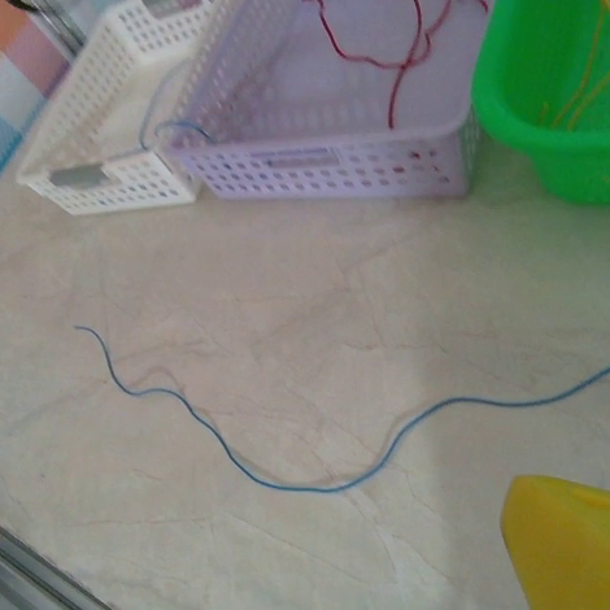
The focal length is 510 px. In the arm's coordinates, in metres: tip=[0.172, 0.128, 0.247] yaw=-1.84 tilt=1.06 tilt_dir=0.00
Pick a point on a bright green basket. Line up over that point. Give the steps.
Bright green basket: pixel (562, 91)
Going straight down, the gripper lands at: (435, 581)
Error right in the image ≈ 0.154 m
Error up in the image ≈ 0.316 m
Image right, in the arm's axes = (cos(yaw), sin(yaw)) = (cos(-1.84), sin(-1.84)) = (-0.266, -0.964)
Image up, in the arm's axes = (-sin(yaw), cos(yaw)) = (0.964, -0.266)
Move = error right × image right + error up × image up = 0.154 × (-0.266, -0.964) + 0.316 × (0.964, -0.266) = (0.264, -0.233) m
New position = tip + move = (0.172, 0.128) + (0.264, -0.233) = (0.436, -0.105) m
Distance to move = √(0.264² + (-0.233)²) = 0.352 m
Lined up before the move (within 0.02 m)? 0.352 ≥ 0.02, so no
